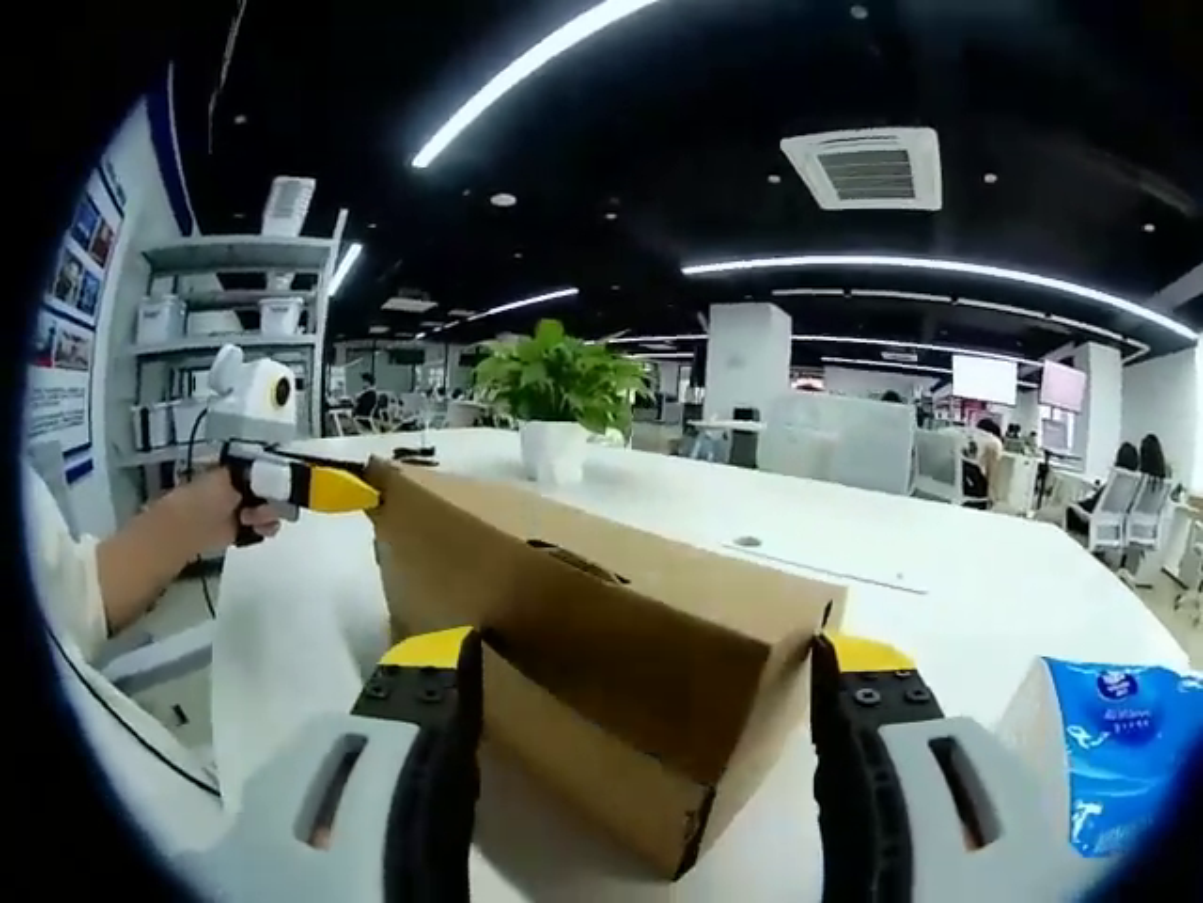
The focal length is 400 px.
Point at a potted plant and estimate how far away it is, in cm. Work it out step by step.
Position in the image: (561, 384)
Opposite edges: (517, 420), (624, 358)
Size in the image = sqrt((624 - 517)**2 + (420 - 358)**2) = 124 px
Physical size ~ 25.2 cm
Distance = focal length * physical size / size in the image = 400 * 25.2 / 124 = 81.3 cm
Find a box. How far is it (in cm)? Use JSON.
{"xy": [649, 687], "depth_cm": 8.5}
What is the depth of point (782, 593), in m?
0.109
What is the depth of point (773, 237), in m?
3.134
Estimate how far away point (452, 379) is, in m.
5.376
